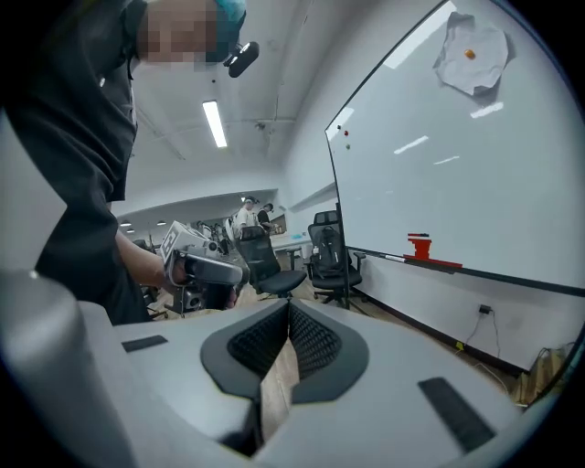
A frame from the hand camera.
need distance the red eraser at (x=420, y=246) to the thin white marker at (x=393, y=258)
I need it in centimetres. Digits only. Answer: 15.3
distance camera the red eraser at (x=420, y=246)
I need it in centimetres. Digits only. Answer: 41.3
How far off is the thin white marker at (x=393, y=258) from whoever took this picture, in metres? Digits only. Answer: 0.548
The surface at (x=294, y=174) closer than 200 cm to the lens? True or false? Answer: false
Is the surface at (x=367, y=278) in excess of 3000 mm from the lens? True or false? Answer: false
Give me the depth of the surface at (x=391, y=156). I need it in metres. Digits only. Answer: 0.470
